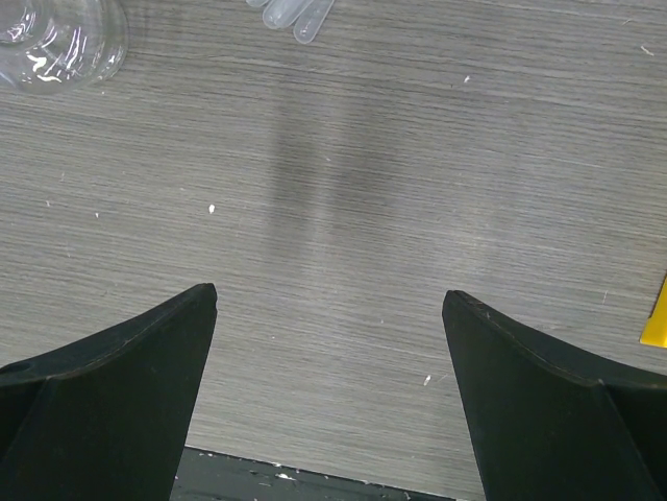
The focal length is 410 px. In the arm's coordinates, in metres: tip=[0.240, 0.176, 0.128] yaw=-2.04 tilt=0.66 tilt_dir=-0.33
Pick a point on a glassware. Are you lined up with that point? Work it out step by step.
Glassware: pixel (60, 46)
Spot straight below the gripper: (350, 238)
Offset right in the image ≈ -0.141 m
Offset up in the image ≈ 0.104 m
Image right, in the arm's axes = (cos(yaw), sin(yaw)) = (cos(-2.04), sin(-2.04)) = (-0.452, -0.892)
Image up, in the arm's axes = (-sin(yaw), cos(yaw)) = (0.892, -0.452)
Move = offset right × image right + offset up × image up = -0.141 × (-0.452, -0.892) + 0.104 × (0.892, -0.452) = (0.157, 0.079) m
Target = tip + move = (0.240, 0.176) + (0.157, 0.079) = (0.397, 0.255) m
Distance to move = √(0.157² + 0.079²) = 0.176 m
Lined up (within 0.02 m)? 0.176 ≥ 0.02, so no
